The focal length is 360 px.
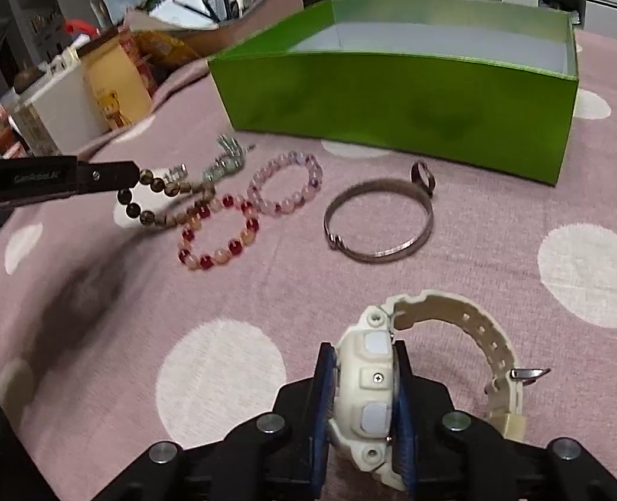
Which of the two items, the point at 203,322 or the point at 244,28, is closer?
the point at 203,322

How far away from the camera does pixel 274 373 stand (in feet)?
0.514

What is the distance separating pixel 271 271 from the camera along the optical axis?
0.197m

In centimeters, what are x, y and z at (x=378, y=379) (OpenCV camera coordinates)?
(2.0, 3.8, 10.0)

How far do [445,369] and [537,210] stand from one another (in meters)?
0.111

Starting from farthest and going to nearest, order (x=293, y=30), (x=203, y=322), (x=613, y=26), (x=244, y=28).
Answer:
(x=613, y=26) > (x=244, y=28) > (x=293, y=30) > (x=203, y=322)

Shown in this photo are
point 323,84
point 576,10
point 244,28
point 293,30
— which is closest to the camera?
point 323,84

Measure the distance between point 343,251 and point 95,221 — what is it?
24.0 centimetres

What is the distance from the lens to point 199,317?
0.620 ft

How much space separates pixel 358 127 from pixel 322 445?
213mm

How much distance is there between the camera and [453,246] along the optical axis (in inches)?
6.92

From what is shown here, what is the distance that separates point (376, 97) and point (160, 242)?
17.4cm

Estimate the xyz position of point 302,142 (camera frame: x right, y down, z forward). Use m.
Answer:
(-0.007, -0.084, 0.277)

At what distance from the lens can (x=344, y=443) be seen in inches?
3.73

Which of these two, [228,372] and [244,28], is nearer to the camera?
[228,372]

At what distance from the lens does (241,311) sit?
0.605 ft

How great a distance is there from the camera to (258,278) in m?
0.196

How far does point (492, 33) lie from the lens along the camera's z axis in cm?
29.0

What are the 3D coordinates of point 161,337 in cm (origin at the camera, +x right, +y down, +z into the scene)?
(-8.3, 4.7, 18.7)

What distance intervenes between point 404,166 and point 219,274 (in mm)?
135

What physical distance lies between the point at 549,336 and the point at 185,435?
17.1 centimetres

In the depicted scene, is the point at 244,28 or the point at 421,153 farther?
the point at 244,28

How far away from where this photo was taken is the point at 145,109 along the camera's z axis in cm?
43.2
